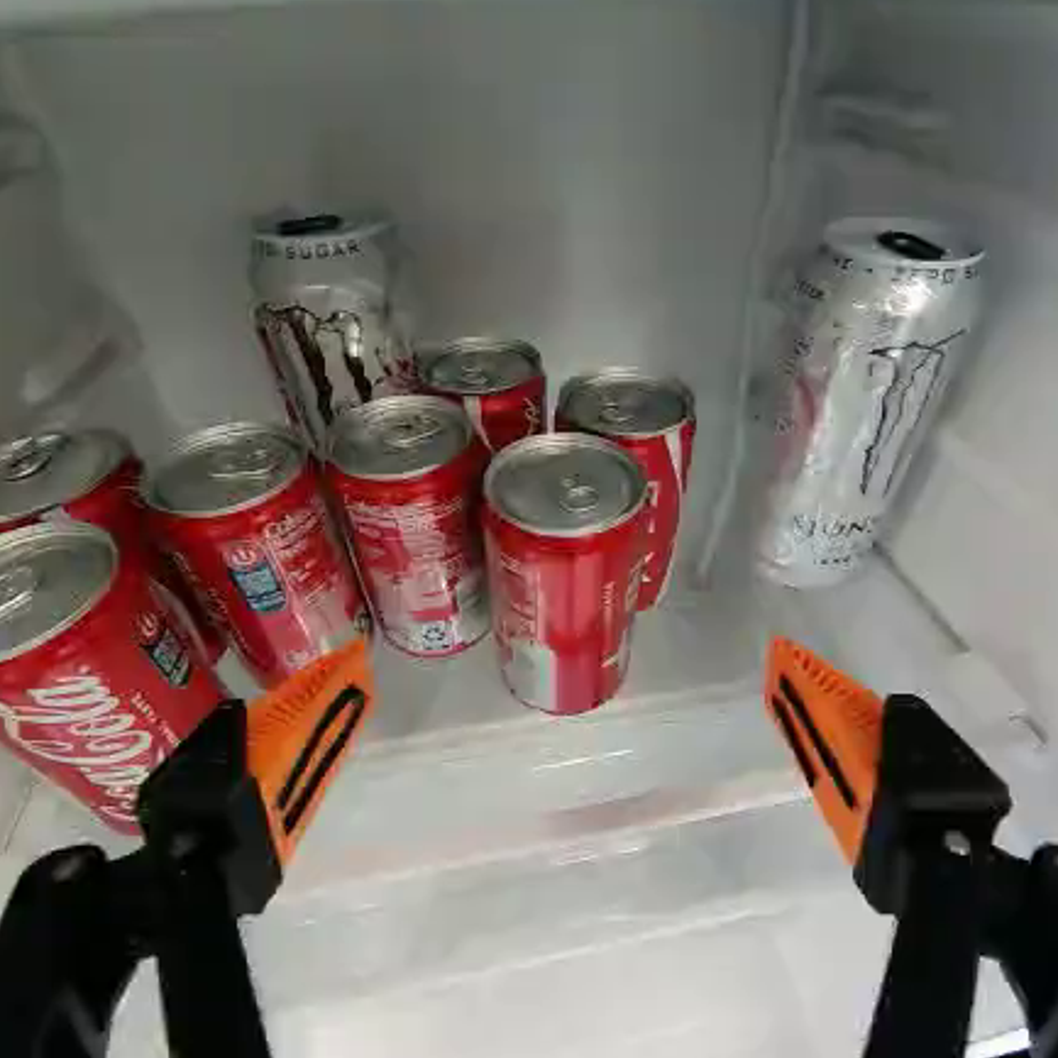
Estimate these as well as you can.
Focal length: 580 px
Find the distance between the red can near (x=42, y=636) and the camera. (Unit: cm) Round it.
Approximately 15 cm

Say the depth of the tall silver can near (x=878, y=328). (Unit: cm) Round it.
Approximately 20 cm

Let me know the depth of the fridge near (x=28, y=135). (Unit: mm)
Approximately 257 mm

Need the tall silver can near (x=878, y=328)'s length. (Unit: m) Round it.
Approximately 0.16 m

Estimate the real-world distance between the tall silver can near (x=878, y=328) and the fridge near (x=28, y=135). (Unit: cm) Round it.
Approximately 38 cm

